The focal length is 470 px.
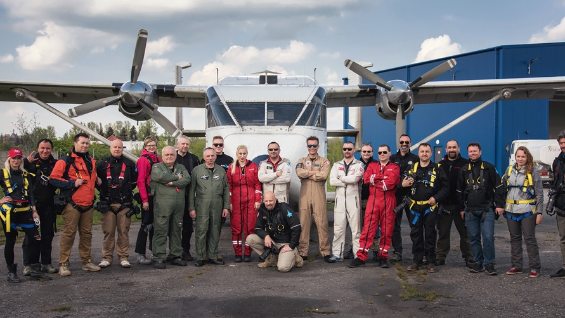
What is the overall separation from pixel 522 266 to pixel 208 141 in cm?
632

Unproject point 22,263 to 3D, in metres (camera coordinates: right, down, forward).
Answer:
(-4.05, 1.62, 7.30)

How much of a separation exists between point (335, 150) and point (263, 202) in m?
39.0

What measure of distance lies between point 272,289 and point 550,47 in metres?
25.1

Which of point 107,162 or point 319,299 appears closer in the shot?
point 319,299

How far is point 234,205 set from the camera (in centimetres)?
739

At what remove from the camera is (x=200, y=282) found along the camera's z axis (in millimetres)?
6074

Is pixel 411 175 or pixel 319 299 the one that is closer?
pixel 319 299

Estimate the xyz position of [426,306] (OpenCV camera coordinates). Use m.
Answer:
(1.55, 1.58, 5.00)

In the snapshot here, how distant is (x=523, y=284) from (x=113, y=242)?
5.73 metres

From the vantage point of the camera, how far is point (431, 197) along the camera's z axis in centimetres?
659

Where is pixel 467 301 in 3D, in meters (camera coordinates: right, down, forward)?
(2.05, 1.58, 5.14)

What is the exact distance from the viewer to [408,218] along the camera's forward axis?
6.97 m

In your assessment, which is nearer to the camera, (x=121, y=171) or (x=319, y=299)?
(x=319, y=299)

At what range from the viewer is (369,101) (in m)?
13.1

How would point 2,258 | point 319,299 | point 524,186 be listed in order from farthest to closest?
point 2,258, point 524,186, point 319,299

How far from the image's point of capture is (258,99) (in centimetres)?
959

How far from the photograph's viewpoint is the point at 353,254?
290 inches

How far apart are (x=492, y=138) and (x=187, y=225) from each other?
72.3 feet

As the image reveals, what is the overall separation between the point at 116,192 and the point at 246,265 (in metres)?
2.21

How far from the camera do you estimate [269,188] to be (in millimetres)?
7292

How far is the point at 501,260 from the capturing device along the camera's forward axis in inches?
288

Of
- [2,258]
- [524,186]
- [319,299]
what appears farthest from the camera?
[2,258]
